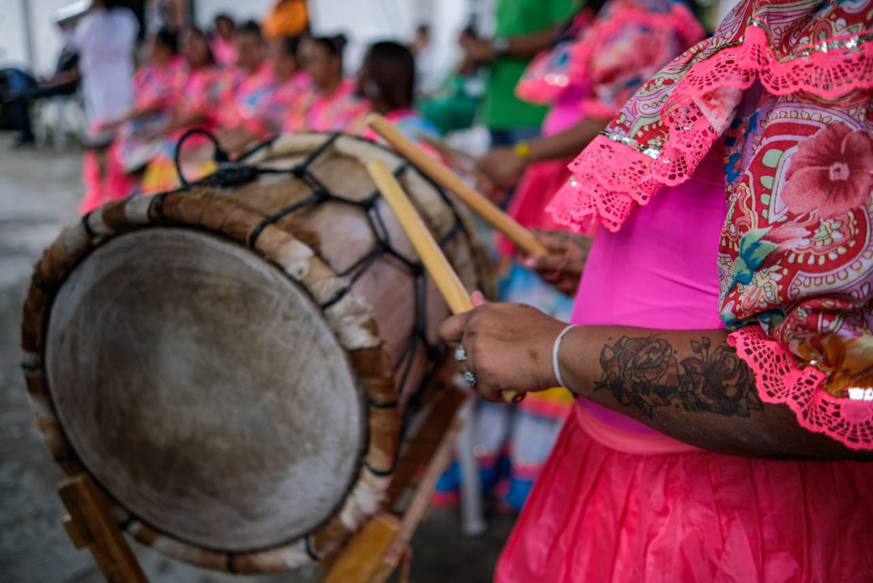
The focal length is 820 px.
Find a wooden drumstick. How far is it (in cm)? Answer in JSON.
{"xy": [426, 249], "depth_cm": 94.4}
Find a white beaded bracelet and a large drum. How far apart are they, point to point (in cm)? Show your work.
White beaded bracelet: at (555, 354), depth ≈ 75.7 cm
Large drum: at (243, 351), depth ≈ 95.6 cm
Gap across the image ≈ 33.5 cm
Depth gap = 95.6 - 75.7 = 19.9 cm
Total distance = √(gap across the image² + depth gap²) = √(33.5² + 19.9²) = 39.0 cm
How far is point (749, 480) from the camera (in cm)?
79.4
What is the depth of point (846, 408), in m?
0.650
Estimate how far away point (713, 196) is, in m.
0.750
